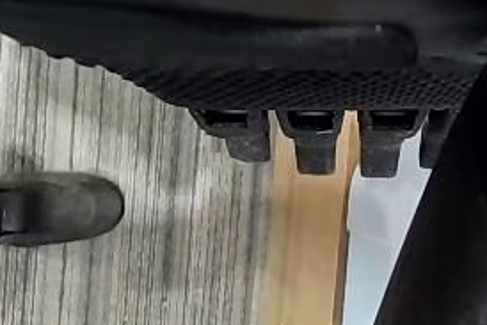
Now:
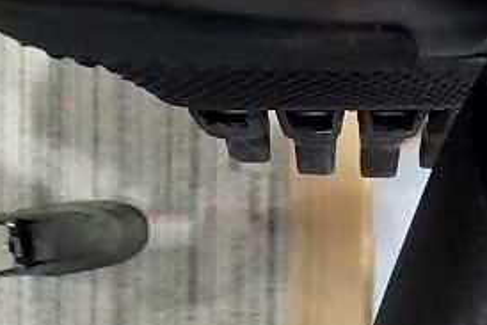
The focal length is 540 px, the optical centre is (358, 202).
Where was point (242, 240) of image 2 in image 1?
[221, 225]
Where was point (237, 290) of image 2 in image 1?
[212, 275]
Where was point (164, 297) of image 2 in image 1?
[137, 276]
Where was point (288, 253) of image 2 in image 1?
[267, 240]
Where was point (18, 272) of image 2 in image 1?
out of view
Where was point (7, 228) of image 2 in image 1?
out of view
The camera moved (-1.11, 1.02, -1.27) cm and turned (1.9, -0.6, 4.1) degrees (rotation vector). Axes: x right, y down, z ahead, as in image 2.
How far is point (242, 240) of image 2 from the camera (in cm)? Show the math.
Match in image 1: (221, 225)
Lens distortion: small
With the camera's turn undone = (221, 225) rotated by (-1.9, 0.6, -4.1) degrees = (229, 252)
Parallax in x = 229 − 242 = -13 px
Pixels from centre = 229 − 358 = -129 px
Depth = (focal length × move right − pixels from centre × move ahead) / parallax = (540 × (-1.11) − (-129) × (-1.27)) / (-13) = (-599.4 − 163.83) / (-13) = -763.23 / (-13) = 58.7 cm
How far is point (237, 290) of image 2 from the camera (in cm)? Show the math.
Match in image 1: (212, 275)
Lens distortion: small
With the camera's turn undone = (212, 275) rotated by (-1.9, 0.6, -4.1) degrees = (224, 303)
Parallax in x = 224 − 237 = -13 px
Pixels from centre = 224 − 358 = -134 px
Depth = (focal length × move right − pixels from centre × move ahead) / parallax = (540 × (-1.11) − (-134) × (-1.27)) / (-13) = (-599.4 − 170.18) / (-13) = -769.58 / (-13) = 59.2 cm
